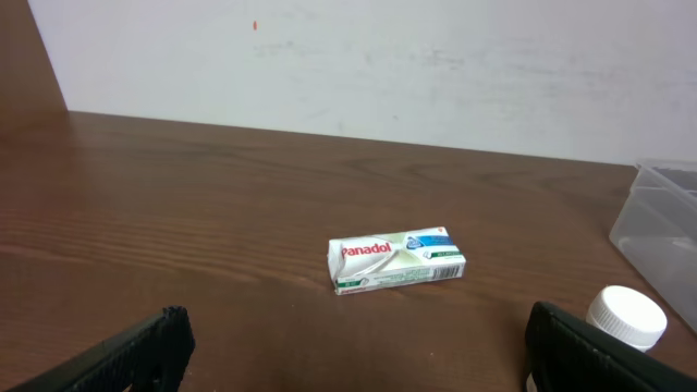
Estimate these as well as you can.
Where, right or left, would the bottle cap at x=625, y=314 be in a left-right mirrored copy of the picture? left
Which edge of the photo, right or left, is the bottle cap at x=625, y=314 farther from? left
